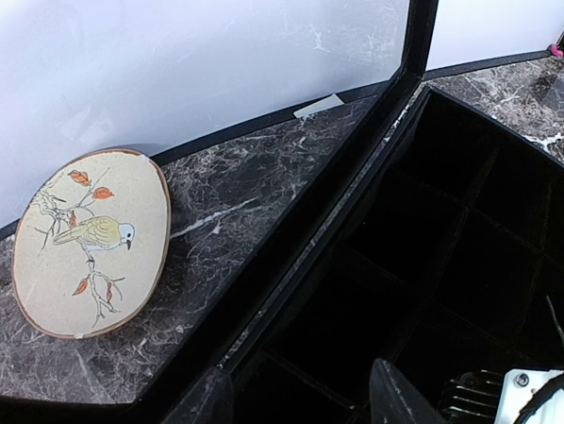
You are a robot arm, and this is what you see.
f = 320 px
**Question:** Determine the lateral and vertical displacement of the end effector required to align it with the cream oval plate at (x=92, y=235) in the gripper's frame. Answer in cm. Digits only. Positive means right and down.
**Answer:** (-20.1, 5.0)

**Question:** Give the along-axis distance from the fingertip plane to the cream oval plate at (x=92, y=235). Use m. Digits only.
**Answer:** 0.177

